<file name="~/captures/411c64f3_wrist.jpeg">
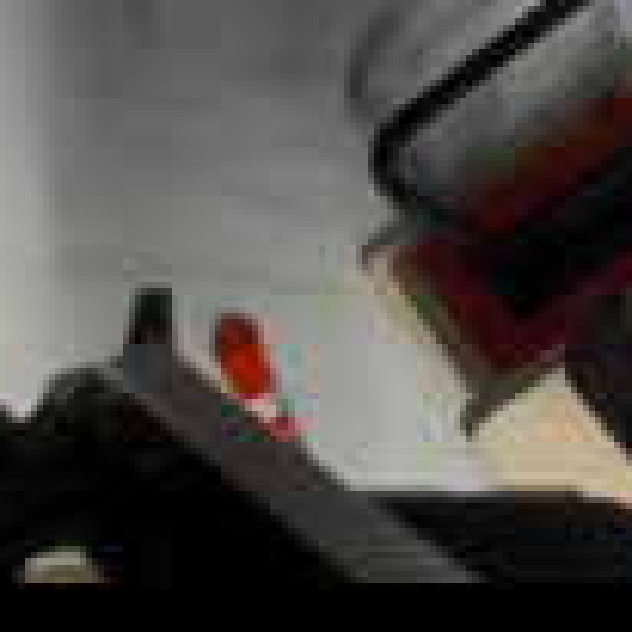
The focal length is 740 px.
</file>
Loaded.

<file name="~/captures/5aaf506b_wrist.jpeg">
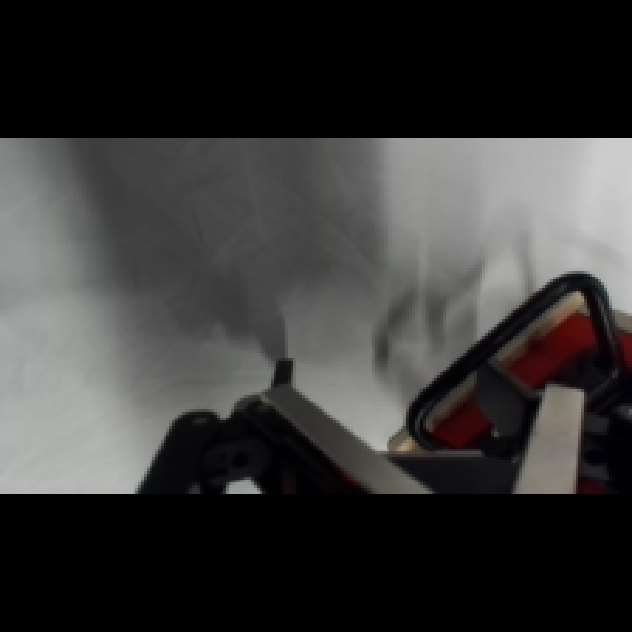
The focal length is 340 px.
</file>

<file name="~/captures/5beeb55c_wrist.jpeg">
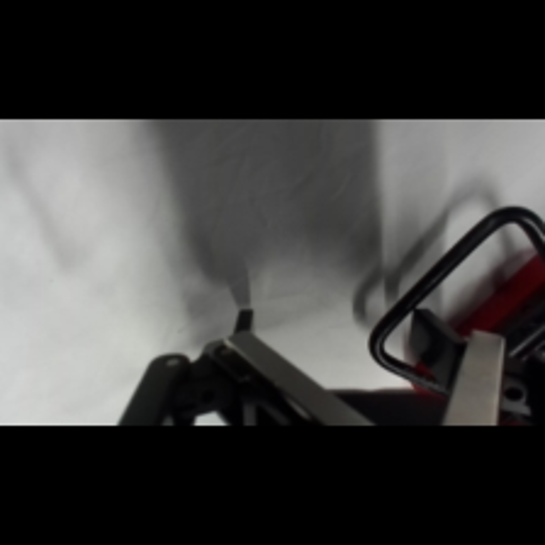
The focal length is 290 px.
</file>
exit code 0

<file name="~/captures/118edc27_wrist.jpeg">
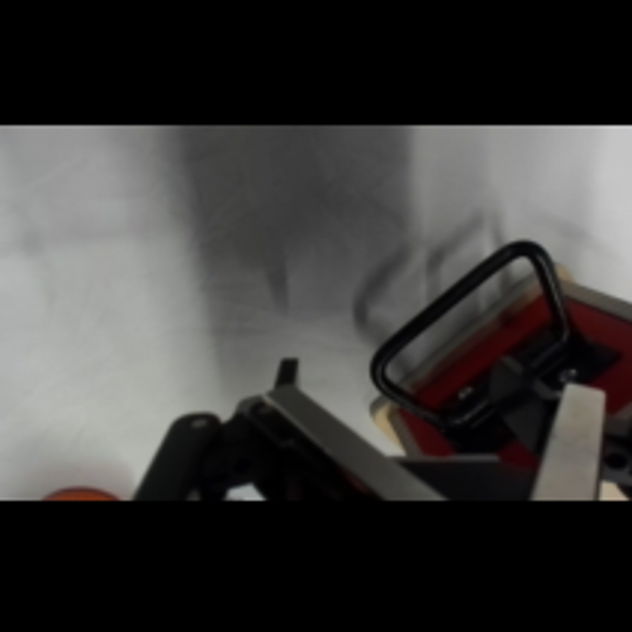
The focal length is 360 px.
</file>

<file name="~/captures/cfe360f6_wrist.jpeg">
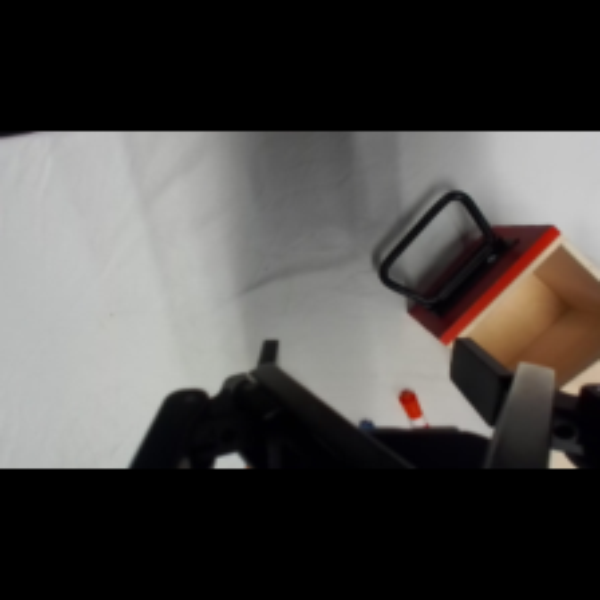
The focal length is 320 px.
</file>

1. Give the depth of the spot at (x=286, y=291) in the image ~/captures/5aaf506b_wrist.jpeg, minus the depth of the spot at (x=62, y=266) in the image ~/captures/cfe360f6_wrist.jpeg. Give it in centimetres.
-14.9 cm
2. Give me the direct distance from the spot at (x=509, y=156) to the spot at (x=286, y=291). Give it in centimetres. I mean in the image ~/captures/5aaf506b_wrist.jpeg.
12.1 cm
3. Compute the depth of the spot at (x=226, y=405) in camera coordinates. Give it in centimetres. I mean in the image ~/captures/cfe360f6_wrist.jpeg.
10.5 cm
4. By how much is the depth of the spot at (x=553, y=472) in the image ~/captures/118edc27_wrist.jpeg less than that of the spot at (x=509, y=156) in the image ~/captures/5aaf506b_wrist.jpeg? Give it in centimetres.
8.5 cm
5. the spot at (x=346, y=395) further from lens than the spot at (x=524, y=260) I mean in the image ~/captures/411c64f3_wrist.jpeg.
yes
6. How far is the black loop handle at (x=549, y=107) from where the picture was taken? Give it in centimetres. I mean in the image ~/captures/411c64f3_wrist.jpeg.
27.6 cm
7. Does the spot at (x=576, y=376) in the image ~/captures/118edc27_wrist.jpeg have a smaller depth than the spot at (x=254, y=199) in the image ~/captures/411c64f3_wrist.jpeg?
yes
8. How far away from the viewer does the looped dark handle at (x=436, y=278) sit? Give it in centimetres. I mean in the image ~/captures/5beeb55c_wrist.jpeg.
14.8 cm
